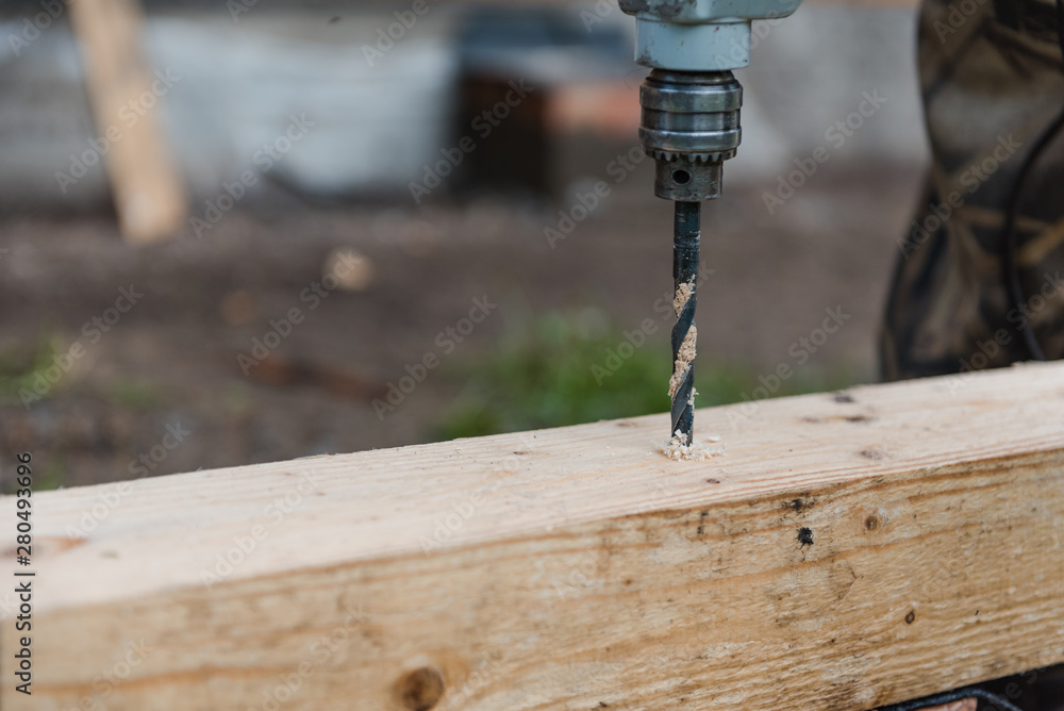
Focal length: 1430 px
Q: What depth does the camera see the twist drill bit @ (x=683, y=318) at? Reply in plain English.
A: The twist drill bit @ (x=683, y=318) sits 64.0cm from the camera.
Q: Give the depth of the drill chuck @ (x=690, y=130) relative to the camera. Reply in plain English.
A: Along the camera's viewing axis, the drill chuck @ (x=690, y=130) is 60.3cm out.
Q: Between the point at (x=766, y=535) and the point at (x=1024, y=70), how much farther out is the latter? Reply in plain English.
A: Behind the point at (x=766, y=535), at a greater camera distance, sits the point at (x=1024, y=70), by 25.2cm.
